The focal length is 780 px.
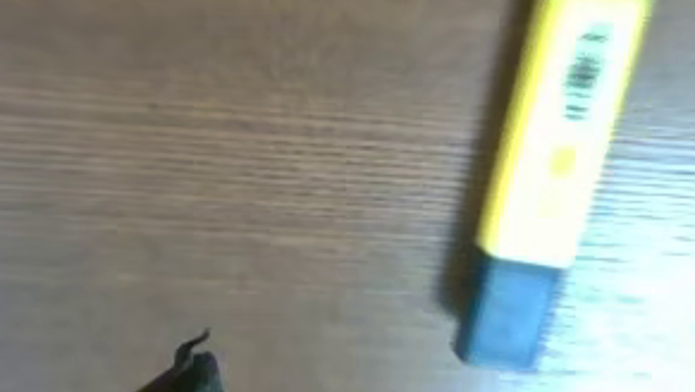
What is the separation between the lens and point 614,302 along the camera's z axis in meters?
0.217

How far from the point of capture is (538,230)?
0.190 metres

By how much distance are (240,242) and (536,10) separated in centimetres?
9.7

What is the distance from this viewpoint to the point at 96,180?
8.16 inches

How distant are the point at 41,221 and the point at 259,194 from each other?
0.054m

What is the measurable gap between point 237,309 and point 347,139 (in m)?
0.058

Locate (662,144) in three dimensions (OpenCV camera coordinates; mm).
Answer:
(83, -13, 194)

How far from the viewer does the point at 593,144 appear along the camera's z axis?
0.586 feet

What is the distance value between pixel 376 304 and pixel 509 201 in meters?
0.053

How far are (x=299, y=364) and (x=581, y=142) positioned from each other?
104 mm

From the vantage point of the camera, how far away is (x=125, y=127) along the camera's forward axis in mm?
200

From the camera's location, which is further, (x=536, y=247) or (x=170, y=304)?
(x=170, y=304)

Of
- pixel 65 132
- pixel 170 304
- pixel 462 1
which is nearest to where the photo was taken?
pixel 462 1

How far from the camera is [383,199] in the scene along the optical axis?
8.10 inches

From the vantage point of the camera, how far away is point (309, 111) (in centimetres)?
19.6

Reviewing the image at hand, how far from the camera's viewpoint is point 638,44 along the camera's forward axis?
0.182 m

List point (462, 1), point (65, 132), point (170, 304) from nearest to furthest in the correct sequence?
point (462, 1) → point (65, 132) → point (170, 304)

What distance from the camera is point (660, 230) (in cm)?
20.5

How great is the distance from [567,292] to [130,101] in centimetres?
12.5

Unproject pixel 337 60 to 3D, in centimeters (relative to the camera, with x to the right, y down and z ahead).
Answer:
(-0.2, -3.3, 18.9)

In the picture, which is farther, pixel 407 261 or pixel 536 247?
pixel 407 261

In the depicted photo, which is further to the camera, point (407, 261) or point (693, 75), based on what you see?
point (407, 261)

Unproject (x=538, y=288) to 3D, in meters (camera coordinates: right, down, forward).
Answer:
(0.050, 0.024, 0.199)
